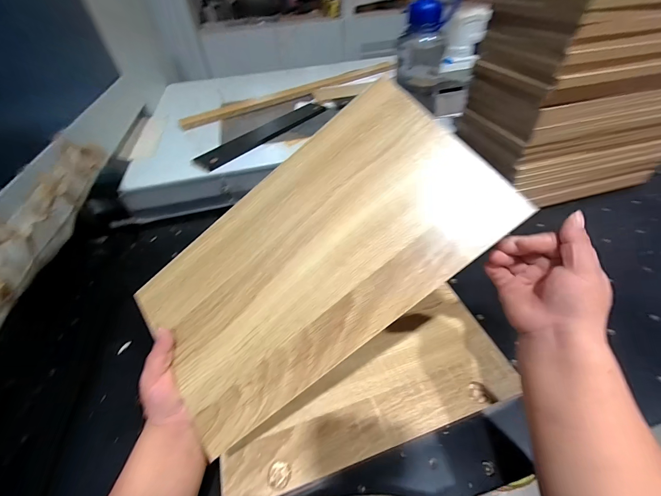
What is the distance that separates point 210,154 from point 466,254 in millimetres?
584

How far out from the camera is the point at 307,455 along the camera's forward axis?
31.2 cm

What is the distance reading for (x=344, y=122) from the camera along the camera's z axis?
29.5 centimetres

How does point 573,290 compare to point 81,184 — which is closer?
point 573,290

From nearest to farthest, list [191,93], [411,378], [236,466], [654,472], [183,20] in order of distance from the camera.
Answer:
[654,472]
[236,466]
[411,378]
[191,93]
[183,20]

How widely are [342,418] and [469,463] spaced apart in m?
0.15

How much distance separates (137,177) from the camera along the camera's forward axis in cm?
60.5

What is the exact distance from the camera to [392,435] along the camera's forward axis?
32.3 cm

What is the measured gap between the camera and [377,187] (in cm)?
27.5

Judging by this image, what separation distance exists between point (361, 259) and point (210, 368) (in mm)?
187

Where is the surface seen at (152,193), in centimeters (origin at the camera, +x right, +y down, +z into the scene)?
(-35.8, -11.0, 57.5)

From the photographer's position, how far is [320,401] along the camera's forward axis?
0.35 m

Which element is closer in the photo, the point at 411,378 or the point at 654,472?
the point at 654,472

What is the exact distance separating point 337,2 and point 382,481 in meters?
2.66

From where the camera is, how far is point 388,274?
0.26 m

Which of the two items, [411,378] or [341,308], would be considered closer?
[341,308]

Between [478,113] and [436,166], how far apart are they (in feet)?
1.43

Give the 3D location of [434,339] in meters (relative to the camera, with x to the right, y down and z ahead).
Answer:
(0.145, 0.127, 0.398)

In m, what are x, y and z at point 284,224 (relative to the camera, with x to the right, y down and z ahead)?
(-0.048, -0.024, 0.295)

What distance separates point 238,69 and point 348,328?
2272 millimetres

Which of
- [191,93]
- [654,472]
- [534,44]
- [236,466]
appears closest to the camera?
[654,472]

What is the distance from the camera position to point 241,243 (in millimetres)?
302

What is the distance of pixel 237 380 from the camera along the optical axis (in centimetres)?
27.8
